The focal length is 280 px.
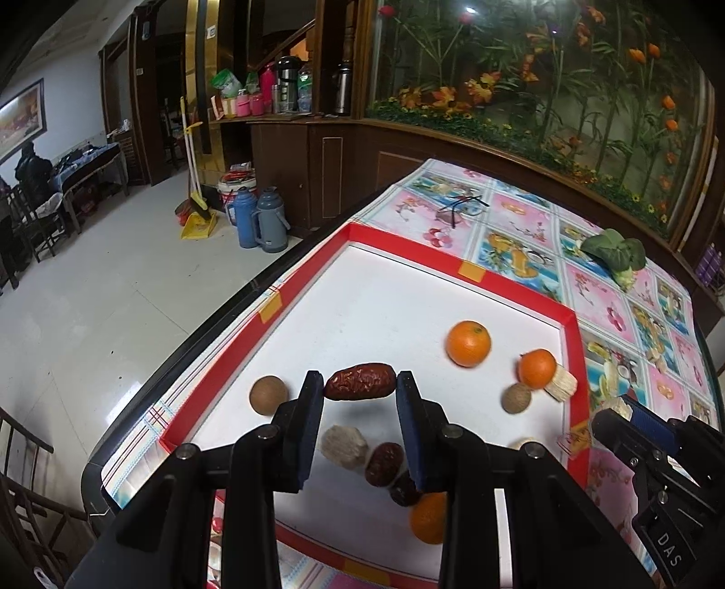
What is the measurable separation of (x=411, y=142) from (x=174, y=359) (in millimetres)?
1297

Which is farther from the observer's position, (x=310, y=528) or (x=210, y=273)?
(x=210, y=273)

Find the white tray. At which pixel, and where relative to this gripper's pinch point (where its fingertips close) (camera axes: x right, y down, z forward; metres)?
[389,290], offset (0.028, -0.050, 0.126)

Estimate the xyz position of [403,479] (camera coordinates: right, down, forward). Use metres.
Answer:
(0.025, 0.096, 0.134)

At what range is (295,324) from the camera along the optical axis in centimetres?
21.9

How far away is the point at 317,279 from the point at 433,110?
1231 millimetres

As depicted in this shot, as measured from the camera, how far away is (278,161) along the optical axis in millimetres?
1345

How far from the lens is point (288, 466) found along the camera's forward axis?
68 millimetres

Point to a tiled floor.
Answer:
(91, 308)

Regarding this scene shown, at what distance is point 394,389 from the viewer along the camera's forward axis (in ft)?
0.389

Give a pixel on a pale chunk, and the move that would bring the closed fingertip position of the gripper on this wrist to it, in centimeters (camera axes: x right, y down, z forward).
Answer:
(562, 385), offset (16.4, 2.9, 4.5)

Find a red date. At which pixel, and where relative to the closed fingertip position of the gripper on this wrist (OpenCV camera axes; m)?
[360,387], offset (0.000, -0.001, -0.016)

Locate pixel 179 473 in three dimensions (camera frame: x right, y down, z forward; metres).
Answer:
(-0.049, 0.046, 0.055)

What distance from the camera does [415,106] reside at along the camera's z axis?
3.459 feet

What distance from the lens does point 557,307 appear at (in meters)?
0.234

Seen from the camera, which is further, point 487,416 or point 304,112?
point 304,112

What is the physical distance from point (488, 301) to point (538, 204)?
0.367 meters

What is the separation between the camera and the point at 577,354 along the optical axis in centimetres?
19.8

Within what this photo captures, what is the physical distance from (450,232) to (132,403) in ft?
1.360

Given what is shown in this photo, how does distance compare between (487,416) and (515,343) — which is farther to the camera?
(515,343)

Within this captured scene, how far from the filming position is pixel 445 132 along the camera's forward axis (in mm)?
1063
